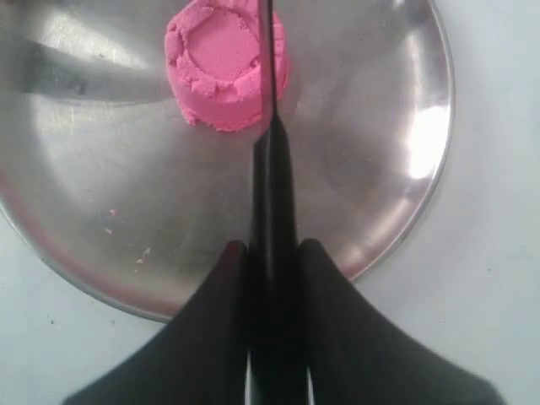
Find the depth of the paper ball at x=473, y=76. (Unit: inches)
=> Not in view
In the actual world, the surface at x=450, y=386 is how far from the surface at x=432, y=77 (inches)?
=> Approximately 9.0 inches
Locate the black knife with one point.
=> x=272, y=180
Depth estimate for the steel plate at x=372, y=169, please. (Unit: inches)
=> Approximately 9.6 inches
Estimate depth: the surface at x=78, y=87. (Unit: inches)
=> Approximately 9.3 inches
